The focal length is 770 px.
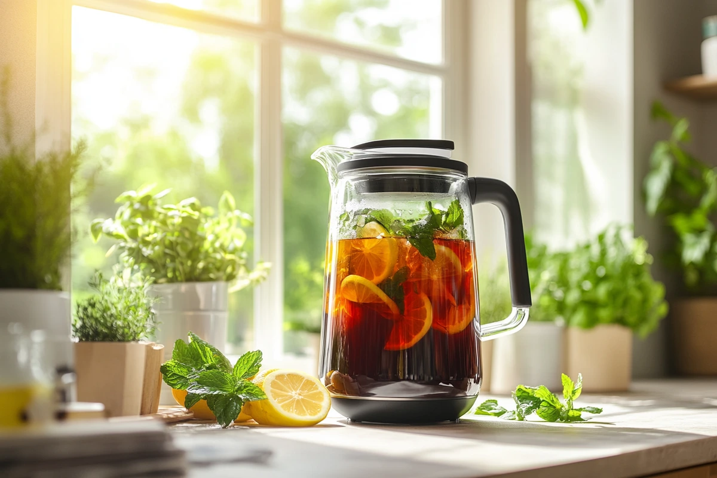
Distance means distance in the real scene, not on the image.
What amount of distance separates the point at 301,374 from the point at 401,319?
185mm

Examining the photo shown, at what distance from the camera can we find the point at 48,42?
1.31m

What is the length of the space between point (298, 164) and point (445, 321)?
6.99ft

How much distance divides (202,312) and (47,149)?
359mm

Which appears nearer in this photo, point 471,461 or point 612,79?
point 471,461

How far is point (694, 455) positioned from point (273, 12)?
124cm

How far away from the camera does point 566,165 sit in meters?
2.21

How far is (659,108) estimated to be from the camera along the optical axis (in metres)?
2.20

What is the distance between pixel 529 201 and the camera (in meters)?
2.06

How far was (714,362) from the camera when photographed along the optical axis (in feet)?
7.17

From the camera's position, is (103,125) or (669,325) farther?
(669,325)

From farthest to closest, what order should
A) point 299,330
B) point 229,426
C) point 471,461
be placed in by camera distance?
point 299,330 → point 229,426 → point 471,461

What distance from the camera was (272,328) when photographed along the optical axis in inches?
65.1

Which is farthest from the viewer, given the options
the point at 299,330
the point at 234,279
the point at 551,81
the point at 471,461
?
the point at 551,81

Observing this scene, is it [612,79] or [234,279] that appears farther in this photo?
[612,79]

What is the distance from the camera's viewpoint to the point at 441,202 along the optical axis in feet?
3.31

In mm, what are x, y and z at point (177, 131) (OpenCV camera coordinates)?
(-883, -525, 3738)

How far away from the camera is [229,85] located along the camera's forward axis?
3.15m

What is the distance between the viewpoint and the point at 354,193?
1.04m

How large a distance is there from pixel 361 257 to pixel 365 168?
12cm

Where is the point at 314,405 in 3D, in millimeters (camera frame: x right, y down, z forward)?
(-58, 218, 1008)

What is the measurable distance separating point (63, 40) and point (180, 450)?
0.94 meters

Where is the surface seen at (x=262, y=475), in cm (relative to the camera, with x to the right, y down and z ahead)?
(-8, 20, 66)
